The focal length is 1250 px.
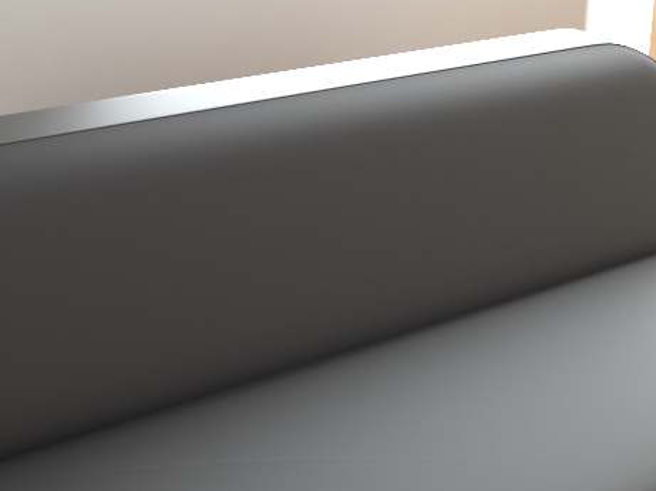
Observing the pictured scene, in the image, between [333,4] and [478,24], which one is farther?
[478,24]

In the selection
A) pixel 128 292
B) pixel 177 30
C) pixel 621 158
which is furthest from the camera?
pixel 177 30

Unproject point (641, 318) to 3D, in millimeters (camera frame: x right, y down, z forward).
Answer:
(548, 126, 2219)

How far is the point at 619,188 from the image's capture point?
2415 mm

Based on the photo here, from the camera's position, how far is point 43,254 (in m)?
1.84

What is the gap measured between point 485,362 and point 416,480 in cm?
34

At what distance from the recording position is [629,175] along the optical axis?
2.43 meters

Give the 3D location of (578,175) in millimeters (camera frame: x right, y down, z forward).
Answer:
(474, -129, 2366)

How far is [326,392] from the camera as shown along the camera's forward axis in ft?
6.50

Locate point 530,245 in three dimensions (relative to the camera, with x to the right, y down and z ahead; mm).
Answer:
(366, 0, 2287)

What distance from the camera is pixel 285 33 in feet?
10.1

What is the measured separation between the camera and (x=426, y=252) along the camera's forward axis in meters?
2.17

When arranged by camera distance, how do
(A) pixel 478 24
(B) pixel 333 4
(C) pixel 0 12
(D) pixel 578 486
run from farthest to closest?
(A) pixel 478 24 → (B) pixel 333 4 → (C) pixel 0 12 → (D) pixel 578 486

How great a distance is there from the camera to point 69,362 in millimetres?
1845

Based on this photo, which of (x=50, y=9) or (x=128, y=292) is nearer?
(x=128, y=292)

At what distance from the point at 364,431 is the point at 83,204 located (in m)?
0.53

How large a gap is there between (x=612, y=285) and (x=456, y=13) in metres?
1.27

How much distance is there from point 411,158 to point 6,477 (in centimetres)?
83

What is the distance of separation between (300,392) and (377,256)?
0.89 feet

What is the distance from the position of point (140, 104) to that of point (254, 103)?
0.61ft

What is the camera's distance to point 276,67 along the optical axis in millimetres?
3114

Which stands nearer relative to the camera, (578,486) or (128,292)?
(578,486)

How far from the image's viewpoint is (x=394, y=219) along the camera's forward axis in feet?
7.04
